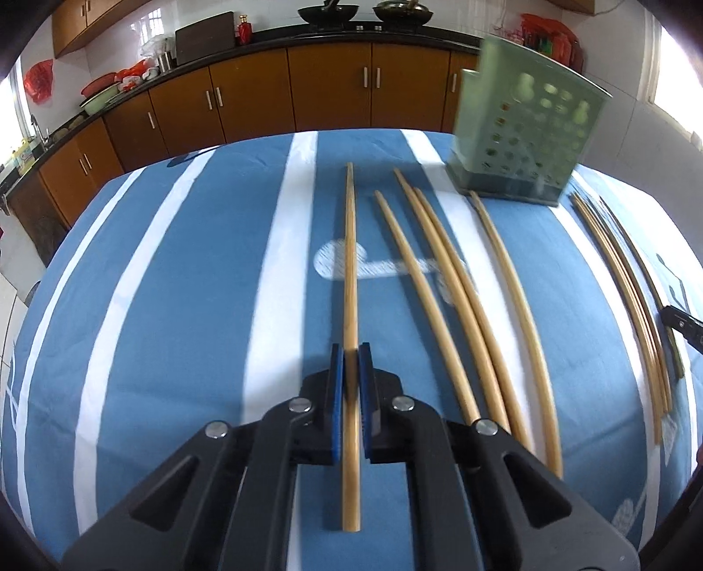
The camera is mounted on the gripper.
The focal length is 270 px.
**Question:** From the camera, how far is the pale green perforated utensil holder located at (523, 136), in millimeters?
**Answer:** Roughly 157 millimeters from the viewpoint.

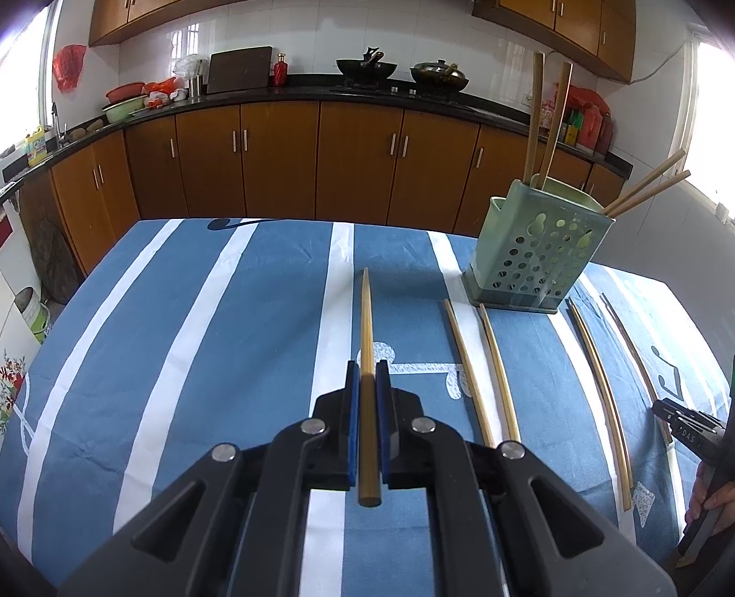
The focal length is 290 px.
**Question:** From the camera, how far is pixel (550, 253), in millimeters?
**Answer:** Roughly 240 millimeters from the viewpoint.

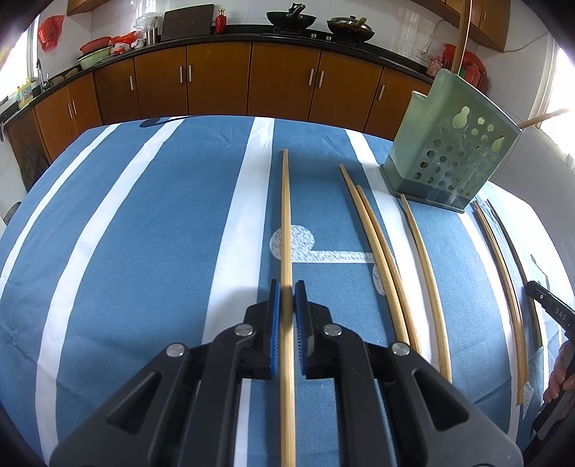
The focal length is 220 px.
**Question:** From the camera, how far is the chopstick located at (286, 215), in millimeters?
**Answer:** Roughly 160 millimeters from the viewpoint.

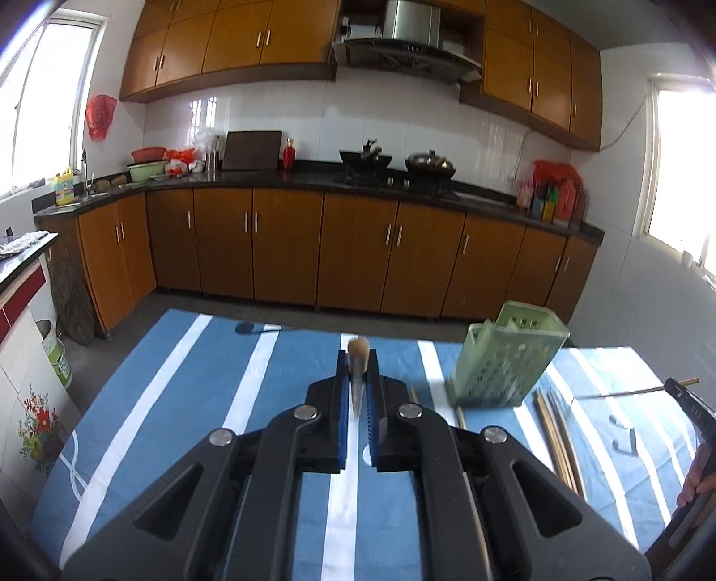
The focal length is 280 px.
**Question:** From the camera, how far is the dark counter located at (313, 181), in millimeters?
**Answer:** Roughly 1305 millimeters from the viewpoint.

